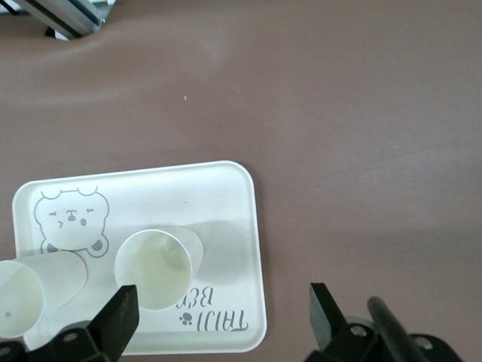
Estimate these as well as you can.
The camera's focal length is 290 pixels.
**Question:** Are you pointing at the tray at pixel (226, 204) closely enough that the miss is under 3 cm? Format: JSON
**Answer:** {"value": true}

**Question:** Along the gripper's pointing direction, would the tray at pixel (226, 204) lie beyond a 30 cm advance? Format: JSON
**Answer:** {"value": false}

